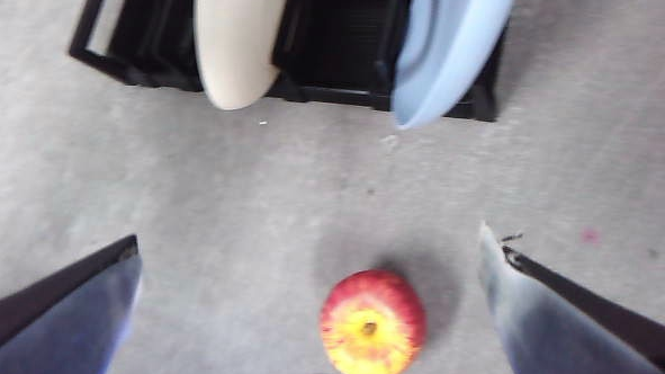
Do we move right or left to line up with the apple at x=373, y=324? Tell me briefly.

Easy: right.

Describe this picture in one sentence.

A red and yellow fruit that looks like an apple sits on a grey surface between two gripper fingers, with a black rack holding a cream plate-like item and a light blue one at the top.

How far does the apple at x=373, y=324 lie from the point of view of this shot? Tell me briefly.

327 millimeters or so.

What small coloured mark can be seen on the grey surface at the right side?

A small pink spot

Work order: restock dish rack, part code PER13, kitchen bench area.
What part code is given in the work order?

PER13

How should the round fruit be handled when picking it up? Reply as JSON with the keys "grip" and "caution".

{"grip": "close the fingers gently around its sides", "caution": "avoid squeezing hard, as it could bruise or roll away"}

